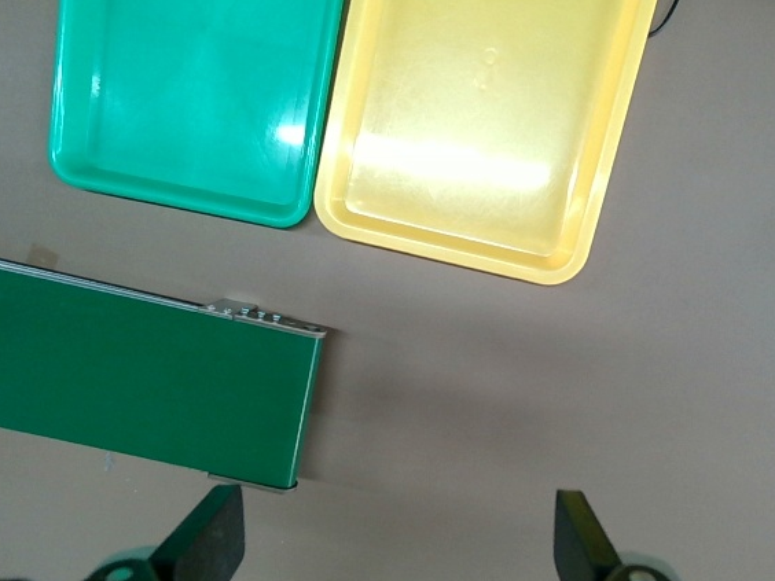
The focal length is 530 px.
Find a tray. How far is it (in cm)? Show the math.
Position in the image: (483, 87)
Edge pixels: (337, 71), (618, 134)
Size in pixels = √((618 − 337)² + (134 − 71)²) = 288 px
Actual size ≈ 26.4 cm
Distance from the camera = focal length × actual size ÷ size in pixels = 530 × 26.4 ÷ 288 = 48.6 cm
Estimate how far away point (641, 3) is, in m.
0.477
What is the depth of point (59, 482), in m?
0.577
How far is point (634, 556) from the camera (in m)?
0.579
